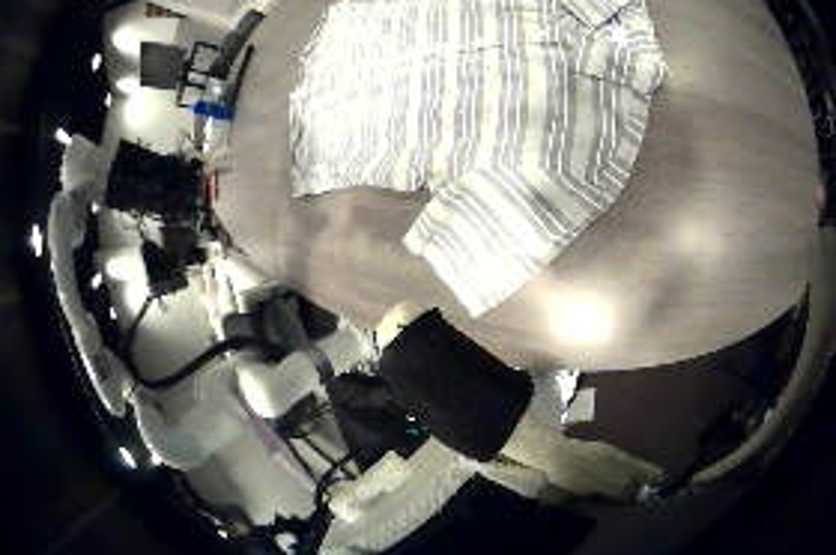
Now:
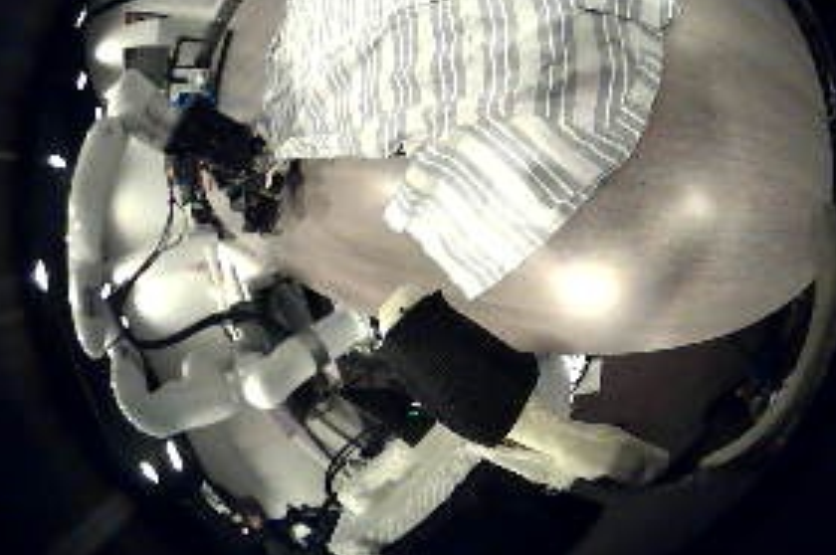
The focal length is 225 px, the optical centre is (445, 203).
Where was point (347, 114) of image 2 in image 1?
[373, 147]
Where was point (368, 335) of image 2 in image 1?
[369, 353]
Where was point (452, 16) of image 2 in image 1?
[476, 66]
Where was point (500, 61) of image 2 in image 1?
[512, 114]
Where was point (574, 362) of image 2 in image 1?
[568, 380]
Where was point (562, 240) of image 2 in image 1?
[558, 269]
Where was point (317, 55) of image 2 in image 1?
[346, 85]
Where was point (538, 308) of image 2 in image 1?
[536, 329]
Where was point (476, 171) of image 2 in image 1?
[487, 208]
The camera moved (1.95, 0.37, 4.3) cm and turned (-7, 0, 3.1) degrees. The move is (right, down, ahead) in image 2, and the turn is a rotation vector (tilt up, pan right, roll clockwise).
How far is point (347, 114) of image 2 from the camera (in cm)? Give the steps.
In image 1: (373, 147)
Lens distortion: too large to triangulate
Depth ≈ 31.0 cm
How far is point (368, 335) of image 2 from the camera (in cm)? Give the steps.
In image 1: (369, 353)
Lens distortion: too large to triangulate
Depth ≈ 49.4 cm
